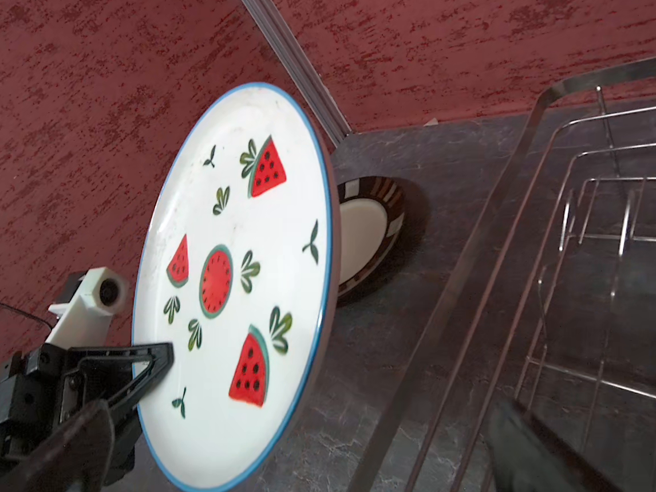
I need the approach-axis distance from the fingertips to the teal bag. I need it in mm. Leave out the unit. No teal bag visible
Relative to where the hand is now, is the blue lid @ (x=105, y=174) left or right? Not in this picture
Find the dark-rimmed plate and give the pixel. (x=370, y=227)
